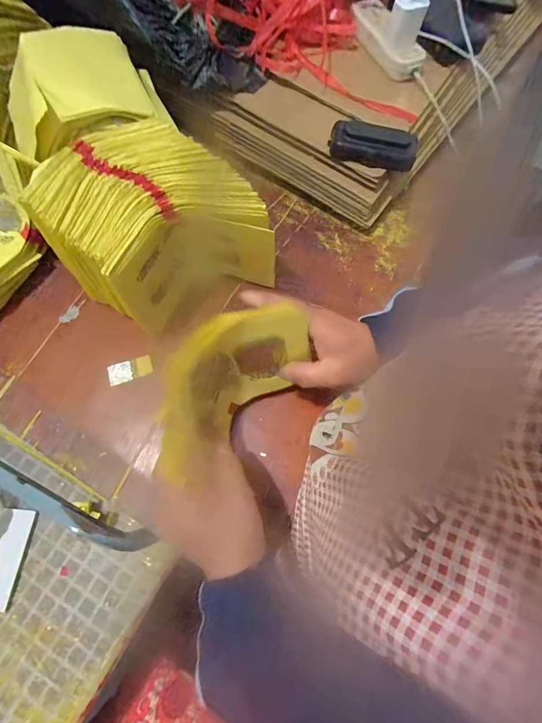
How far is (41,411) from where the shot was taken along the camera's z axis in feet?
1.31

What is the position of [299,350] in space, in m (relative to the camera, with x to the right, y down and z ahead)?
(0.027, -0.010, 0.326)

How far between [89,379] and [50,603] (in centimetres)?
40.2

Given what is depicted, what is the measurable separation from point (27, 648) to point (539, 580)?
0.71 metres

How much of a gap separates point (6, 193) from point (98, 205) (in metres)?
0.19

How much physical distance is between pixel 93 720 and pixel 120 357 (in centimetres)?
72.8

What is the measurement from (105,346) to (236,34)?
1.519 ft

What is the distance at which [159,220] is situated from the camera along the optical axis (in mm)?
336

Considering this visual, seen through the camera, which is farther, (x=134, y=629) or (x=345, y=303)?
(x=134, y=629)

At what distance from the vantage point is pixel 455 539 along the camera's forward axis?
0.14 m

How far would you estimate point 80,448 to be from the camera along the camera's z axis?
1.269 ft

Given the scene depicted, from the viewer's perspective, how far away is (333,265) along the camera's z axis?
0.47 m

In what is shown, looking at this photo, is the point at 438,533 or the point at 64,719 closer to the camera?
the point at 438,533

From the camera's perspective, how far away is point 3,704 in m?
0.50

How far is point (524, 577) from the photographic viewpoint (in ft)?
0.40

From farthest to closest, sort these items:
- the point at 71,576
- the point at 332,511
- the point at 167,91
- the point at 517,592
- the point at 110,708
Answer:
the point at 110,708, the point at 71,576, the point at 167,91, the point at 332,511, the point at 517,592

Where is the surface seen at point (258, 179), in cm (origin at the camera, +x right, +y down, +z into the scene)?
(-1.9, -27.2, 51.3)

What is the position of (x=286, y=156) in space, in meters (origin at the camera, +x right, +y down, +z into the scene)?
(0.021, -0.280, 0.469)

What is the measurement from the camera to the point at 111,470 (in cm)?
37.8

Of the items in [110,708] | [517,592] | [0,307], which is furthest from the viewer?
[110,708]

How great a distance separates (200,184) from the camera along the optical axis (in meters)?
0.34

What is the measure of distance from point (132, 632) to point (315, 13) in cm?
92.5

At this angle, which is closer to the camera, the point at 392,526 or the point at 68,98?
the point at 392,526
